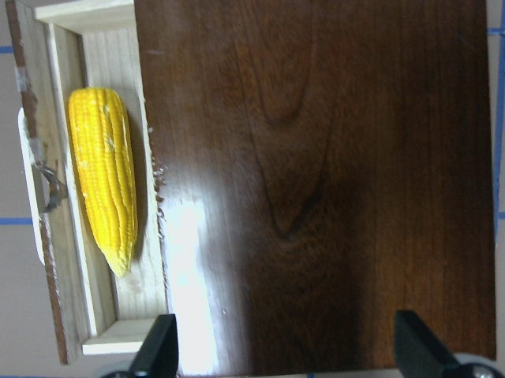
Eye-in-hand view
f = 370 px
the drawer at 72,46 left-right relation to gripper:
Left.
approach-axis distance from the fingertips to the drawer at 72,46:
226 mm.
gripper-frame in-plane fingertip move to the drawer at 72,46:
196 mm to the left, then 177 mm up.
